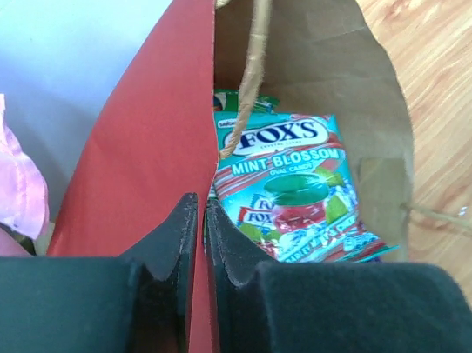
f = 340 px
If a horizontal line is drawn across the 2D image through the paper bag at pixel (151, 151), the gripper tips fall below it.
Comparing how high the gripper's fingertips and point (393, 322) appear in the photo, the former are higher.
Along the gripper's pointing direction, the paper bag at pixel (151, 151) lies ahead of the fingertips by 4.6 cm.
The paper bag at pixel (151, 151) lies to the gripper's left.
